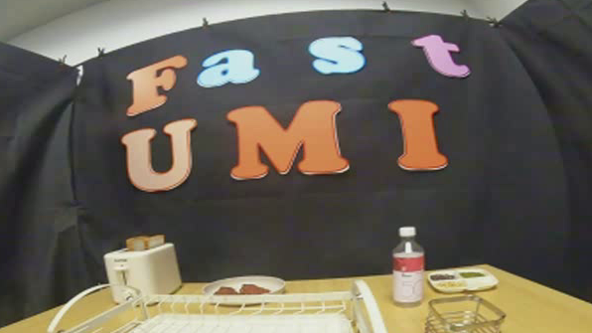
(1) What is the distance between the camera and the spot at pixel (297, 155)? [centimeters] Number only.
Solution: 93.8
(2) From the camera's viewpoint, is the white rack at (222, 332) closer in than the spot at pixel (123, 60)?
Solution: Yes
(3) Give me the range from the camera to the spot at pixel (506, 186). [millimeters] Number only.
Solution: 870
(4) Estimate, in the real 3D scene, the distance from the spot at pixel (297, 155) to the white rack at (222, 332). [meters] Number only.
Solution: 0.598
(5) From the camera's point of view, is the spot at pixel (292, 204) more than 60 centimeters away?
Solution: Yes
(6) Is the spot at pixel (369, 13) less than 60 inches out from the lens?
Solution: Yes
